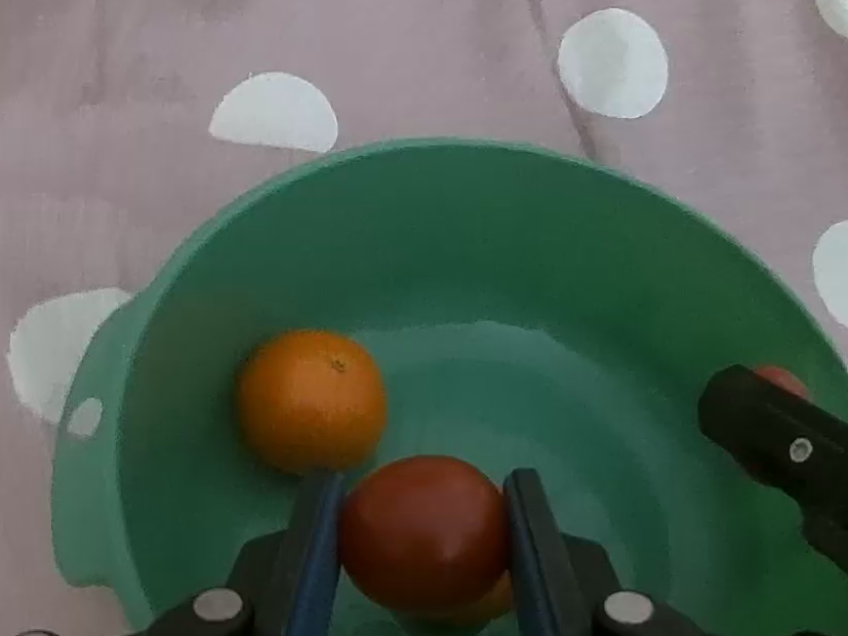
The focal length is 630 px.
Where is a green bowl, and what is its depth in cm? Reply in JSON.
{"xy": [544, 313], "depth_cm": 23.4}
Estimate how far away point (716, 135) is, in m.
0.318
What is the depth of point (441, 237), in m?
0.211
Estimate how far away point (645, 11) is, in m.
0.320
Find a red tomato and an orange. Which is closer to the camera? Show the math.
Red tomato: at (426, 526), depth ≈ 10.4 cm
Orange: at (312, 401), depth ≈ 17.3 cm
Depths: 10.4 < 17.3
Answer: red tomato
